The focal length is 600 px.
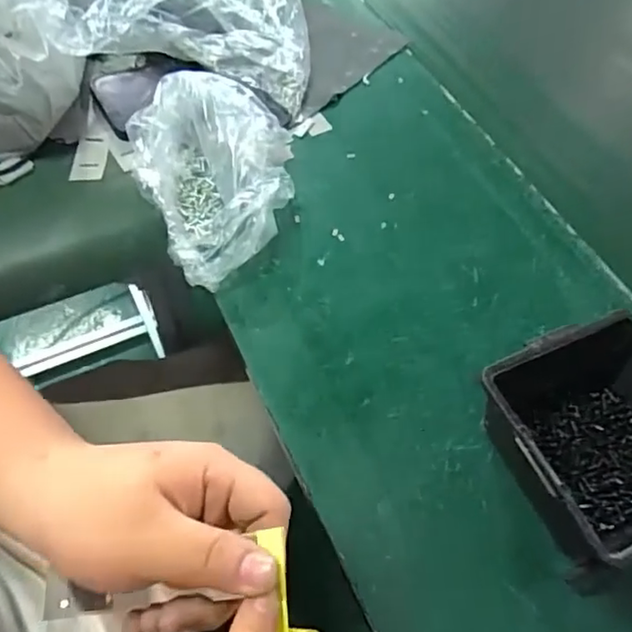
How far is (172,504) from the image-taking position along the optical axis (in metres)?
0.250

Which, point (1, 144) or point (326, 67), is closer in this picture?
point (1, 144)

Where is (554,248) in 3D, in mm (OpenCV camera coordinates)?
(191, -54, 479)

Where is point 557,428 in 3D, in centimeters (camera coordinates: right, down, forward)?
(15.2, 7.1, 37.7)

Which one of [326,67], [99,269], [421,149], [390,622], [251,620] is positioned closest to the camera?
[251,620]

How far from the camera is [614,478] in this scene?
1.191 ft

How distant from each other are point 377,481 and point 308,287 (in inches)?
5.97

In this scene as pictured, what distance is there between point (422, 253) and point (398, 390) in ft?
0.392

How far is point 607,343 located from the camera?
39.9 centimetres

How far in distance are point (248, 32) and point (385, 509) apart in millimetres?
445

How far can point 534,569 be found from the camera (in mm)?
345

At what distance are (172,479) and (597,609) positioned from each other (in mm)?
251

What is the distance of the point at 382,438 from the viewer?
14.95 inches

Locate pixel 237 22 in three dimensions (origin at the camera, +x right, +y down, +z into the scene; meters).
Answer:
(-0.075, -0.281, 0.572)

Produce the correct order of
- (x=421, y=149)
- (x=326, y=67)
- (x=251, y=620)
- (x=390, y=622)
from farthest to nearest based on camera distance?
(x=326, y=67) → (x=421, y=149) → (x=390, y=622) → (x=251, y=620)

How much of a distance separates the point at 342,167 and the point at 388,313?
0.156 meters

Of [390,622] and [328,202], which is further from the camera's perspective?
[328,202]

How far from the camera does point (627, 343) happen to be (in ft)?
1.284

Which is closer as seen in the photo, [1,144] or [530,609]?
[530,609]

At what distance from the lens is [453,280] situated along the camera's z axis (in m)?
0.447

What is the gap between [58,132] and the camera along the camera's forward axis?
1.616 feet

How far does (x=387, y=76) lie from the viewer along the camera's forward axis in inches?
22.97

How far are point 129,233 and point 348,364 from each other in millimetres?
197
